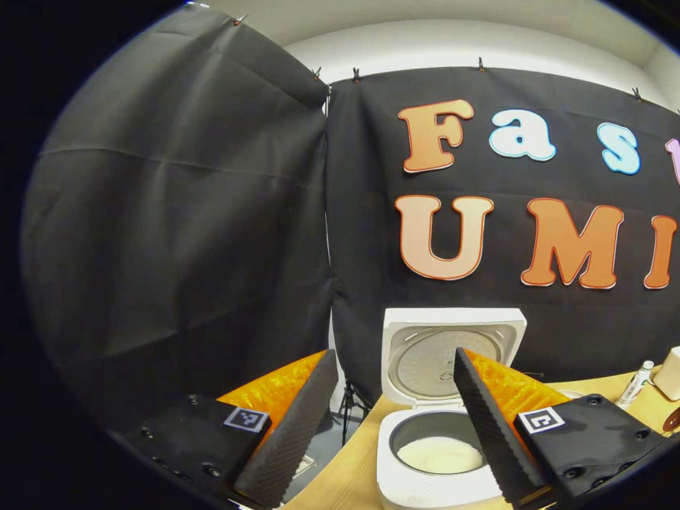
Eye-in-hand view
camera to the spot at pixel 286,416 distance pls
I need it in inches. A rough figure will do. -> Estimated at 3 inches.
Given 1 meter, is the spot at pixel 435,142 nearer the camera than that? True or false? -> True
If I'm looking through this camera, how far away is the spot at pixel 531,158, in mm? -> The camera is 542 millimeters from the spot at pixel 531,158.
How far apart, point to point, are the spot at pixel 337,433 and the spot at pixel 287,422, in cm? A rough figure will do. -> Around 146 centimeters.
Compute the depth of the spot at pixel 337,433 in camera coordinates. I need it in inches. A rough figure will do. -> The camera is 43 inches from the spot at pixel 337,433.
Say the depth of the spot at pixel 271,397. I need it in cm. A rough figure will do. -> Somewhere near 10 centimeters.
